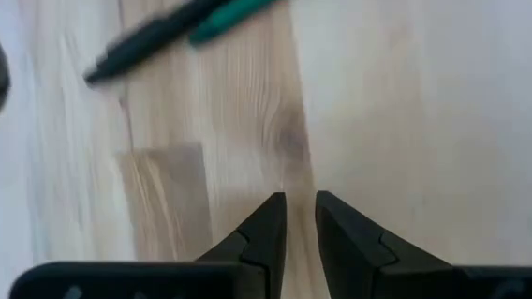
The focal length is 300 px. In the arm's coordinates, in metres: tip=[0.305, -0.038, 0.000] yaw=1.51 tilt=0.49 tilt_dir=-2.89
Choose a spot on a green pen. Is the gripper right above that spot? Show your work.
Green pen: at (239, 7)
Spot straight below the gripper: (304, 205)
Offset right in the image ≈ -0.025 m
Offset up in the image ≈ 0.078 m
Image right, in the arm's axes = (cos(yaw), sin(yaw)) = (cos(1.51), sin(1.51)) = (0.061, 0.998)
Image up, in the arm's axes = (-sin(yaw), cos(yaw)) = (-0.998, 0.061)
Move = offset right * image right + offset up * image up = -0.025 * (0.061, 0.998) + 0.078 * (-0.998, 0.061) = (-0.079, -0.020) m
Goal = tip + move = (0.305, -0.038) + (-0.079, -0.020) = (0.226, -0.058) m
Length of the move = sqrt((-0.079)^2 + (-0.020)^2) = 0.081 m
Lined up (within 0.02 m)? 0.081 >= 0.02, so no
